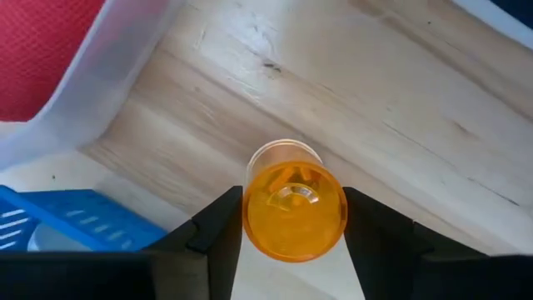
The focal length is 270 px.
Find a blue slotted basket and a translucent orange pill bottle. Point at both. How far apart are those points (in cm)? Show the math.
Blue slotted basket: pixel (78, 212), depth ~ 12.6 cm
Translucent orange pill bottle: pixel (295, 212), depth ~ 9.3 cm
Gap across the image ~ 9.9 cm
Depth gap = 12.6 - 9.3 = 3.3 cm
Total distance = sqrt(gap across the image**2 + depth gap**2) = sqrt(9.9**2 + 3.3**2) = 10.4 cm
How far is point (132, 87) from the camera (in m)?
0.16
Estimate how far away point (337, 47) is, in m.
0.15
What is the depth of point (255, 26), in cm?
15.2
